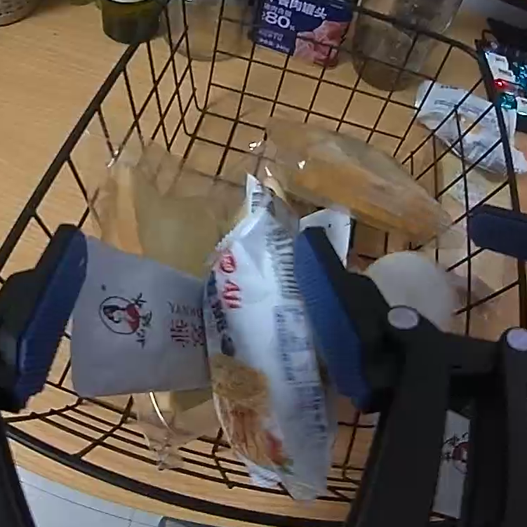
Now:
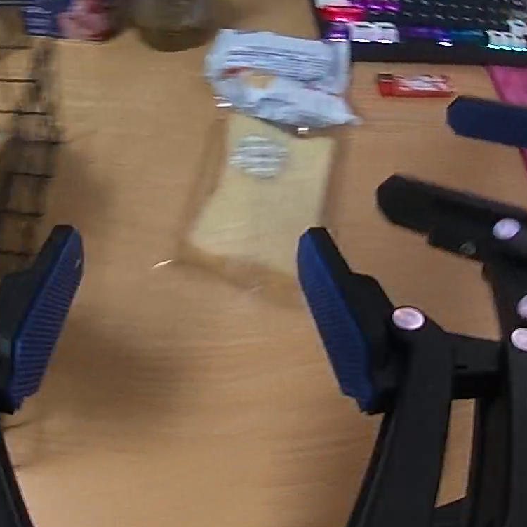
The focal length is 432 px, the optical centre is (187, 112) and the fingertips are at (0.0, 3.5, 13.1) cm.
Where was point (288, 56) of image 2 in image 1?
[480, 113]
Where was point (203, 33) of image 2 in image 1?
[411, 79]
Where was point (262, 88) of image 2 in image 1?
[474, 134]
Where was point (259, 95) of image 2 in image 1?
[472, 139]
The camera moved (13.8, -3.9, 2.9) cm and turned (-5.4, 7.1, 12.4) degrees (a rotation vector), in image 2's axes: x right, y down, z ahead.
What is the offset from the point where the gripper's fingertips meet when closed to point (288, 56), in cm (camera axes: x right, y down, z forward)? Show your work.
In image 1: (480, 113)
Lens distortion: too large to triangulate
Estimated depth ≈ 32.6 cm
Right of the camera ≈ 7.8 cm
Down from the camera ≈ -4.3 cm
From the fingertips = (right, down, depth) - fingertips = (7.8, -4.3, 32.6) - (0.0, 3.5, 13.1) = (7.8, -7.8, 19.5) cm
Between the fingers? no
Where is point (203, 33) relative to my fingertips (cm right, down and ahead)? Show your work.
In image 1: (411, 79)
Lens distortion: too large to triangulate
Estimated depth ≈ 36.5 cm
Right of the camera = (x - centre x) * depth / focal length = (203 - 187) * 36.5 / 432 = 1.4 cm
Down from the camera = (y - centre y) * depth / focal length = (33 - 112) * 36.5 / 432 = -6.7 cm
From the fingertips = (right, down, depth) - fingertips = (1.4, -6.7, 36.5) - (0.0, 3.5, 13.1) = (1.4, -10.2, 23.4) cm
Between the fingers? no
